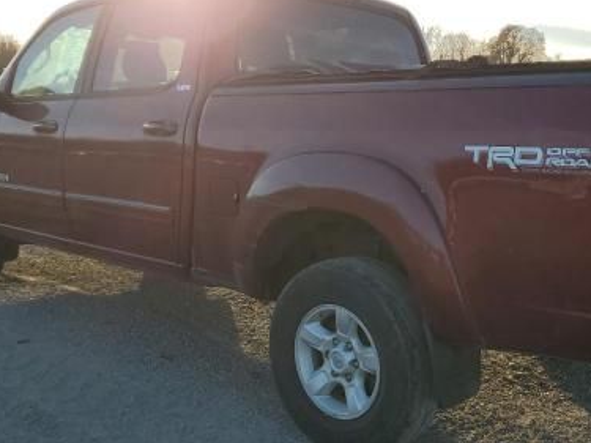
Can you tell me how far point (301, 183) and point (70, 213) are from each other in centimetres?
200

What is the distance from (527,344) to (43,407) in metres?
2.32

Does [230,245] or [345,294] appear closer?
[345,294]

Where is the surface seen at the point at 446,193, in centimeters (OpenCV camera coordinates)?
(54, -10, 271)

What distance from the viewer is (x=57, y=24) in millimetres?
5086

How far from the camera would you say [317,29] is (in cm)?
431

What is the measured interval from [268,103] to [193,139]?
510mm

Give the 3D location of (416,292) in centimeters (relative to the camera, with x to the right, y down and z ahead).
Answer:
(47, 27, 291)

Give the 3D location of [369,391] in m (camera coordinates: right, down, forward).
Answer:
(0.31, 0.71, 3.12)

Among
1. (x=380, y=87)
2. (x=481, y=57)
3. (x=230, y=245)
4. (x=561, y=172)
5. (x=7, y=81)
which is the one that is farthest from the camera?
(x=7, y=81)

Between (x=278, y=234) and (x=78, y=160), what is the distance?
1625 mm

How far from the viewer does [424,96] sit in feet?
9.15

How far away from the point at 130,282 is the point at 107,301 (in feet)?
1.77

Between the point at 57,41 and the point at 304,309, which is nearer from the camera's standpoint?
the point at 304,309

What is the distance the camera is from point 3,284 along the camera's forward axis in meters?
5.98

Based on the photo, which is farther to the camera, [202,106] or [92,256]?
[92,256]

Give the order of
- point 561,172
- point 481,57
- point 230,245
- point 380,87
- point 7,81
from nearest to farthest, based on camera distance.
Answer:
1. point 561,172
2. point 380,87
3. point 230,245
4. point 481,57
5. point 7,81

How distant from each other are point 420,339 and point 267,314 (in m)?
2.40

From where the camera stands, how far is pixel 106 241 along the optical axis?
4.43m

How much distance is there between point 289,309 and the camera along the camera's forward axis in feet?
10.8

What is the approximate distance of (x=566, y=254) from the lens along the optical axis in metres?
2.45

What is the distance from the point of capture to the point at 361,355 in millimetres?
3095

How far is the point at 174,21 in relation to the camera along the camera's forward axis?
412 cm
